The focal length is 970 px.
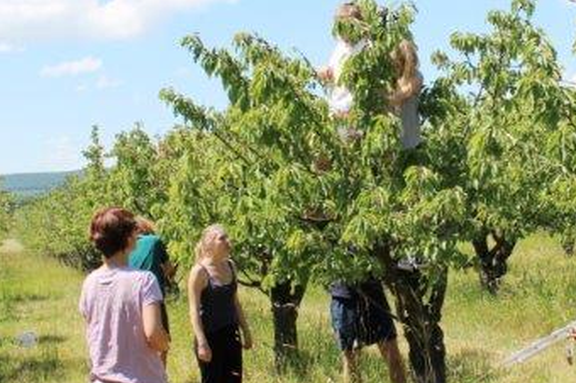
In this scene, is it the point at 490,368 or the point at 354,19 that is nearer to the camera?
the point at 354,19

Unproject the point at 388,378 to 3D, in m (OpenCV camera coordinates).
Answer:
(0.87, 1.59, 8.35)

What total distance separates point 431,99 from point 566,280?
888cm

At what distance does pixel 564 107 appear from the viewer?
5.29 metres

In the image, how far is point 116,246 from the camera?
4909 millimetres

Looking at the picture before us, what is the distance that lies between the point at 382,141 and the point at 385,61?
0.59 m

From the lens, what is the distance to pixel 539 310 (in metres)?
12.7

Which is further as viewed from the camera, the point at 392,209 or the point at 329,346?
the point at 329,346

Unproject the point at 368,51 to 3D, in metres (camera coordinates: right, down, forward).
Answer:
(0.50, -0.86, 5.92)

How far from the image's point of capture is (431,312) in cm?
675

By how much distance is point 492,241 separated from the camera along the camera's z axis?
18.9 metres

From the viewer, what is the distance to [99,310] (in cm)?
491

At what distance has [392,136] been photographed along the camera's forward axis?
5.83 meters

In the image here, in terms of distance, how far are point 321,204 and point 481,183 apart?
1047 millimetres

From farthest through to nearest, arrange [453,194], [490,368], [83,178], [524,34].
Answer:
[83,178]
[490,368]
[524,34]
[453,194]

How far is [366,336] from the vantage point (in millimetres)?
7707

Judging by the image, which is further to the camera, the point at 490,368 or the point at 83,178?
the point at 83,178

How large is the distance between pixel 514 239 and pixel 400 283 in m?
7.60

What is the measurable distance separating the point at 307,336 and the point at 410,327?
15.9 feet

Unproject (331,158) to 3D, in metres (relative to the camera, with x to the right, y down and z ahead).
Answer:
(0.29, -0.22, 6.43)

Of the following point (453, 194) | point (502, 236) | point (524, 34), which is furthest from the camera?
point (502, 236)

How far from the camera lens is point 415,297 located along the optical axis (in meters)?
6.57

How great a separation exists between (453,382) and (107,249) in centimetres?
531
